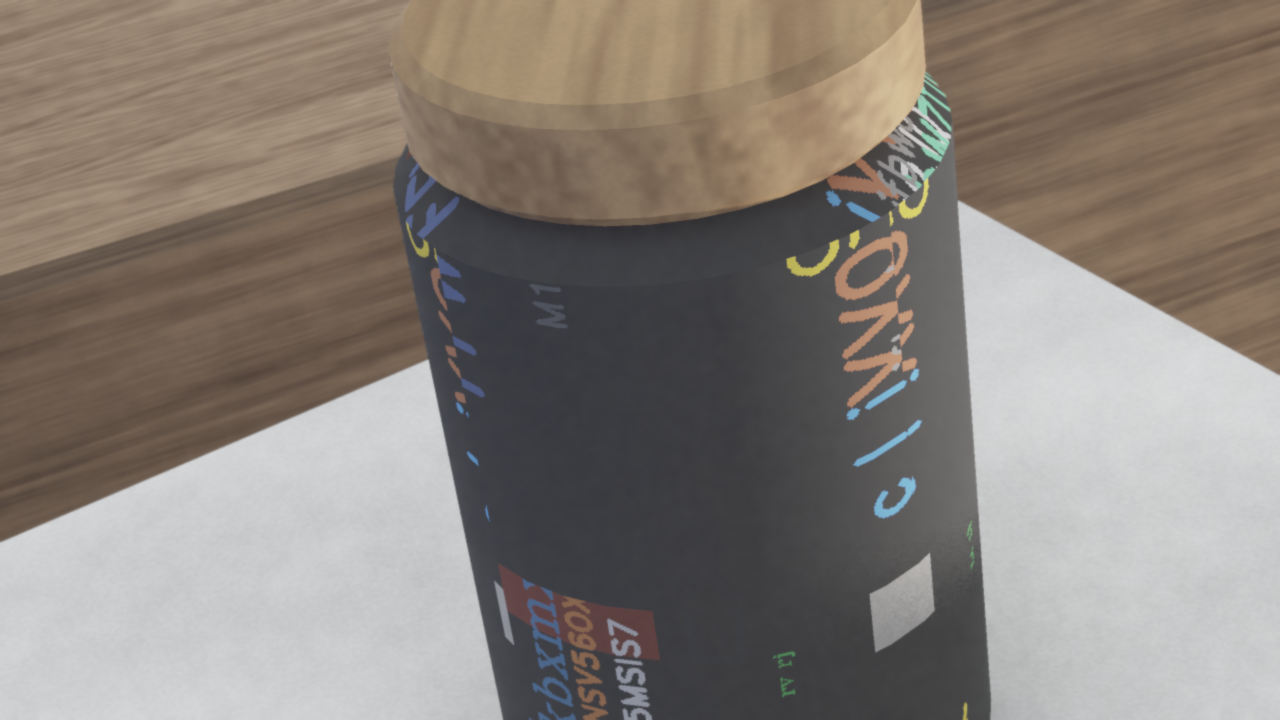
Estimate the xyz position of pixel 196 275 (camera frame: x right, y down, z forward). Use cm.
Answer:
(-15.4, -2.9, 83.8)

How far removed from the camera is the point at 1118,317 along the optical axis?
0.430 meters

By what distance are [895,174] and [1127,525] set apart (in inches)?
4.81

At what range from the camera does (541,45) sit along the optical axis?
0.902ft

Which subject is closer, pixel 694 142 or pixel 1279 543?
pixel 694 142

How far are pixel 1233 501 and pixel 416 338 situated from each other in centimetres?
53.4

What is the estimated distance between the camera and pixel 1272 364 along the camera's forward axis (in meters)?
1.058

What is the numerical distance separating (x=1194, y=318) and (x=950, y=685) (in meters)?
0.742

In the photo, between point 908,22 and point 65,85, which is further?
point 65,85

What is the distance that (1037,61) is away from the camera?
0.935 metres

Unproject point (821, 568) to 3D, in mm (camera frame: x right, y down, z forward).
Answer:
(22, 25, 290)

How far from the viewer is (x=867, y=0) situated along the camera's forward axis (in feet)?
0.899

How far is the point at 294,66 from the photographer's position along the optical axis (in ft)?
11.991

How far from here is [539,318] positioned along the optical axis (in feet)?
0.895

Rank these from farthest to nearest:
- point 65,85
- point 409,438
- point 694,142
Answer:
point 65,85 > point 409,438 > point 694,142

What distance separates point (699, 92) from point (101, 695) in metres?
0.167

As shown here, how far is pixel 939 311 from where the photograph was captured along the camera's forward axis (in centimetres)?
28.9
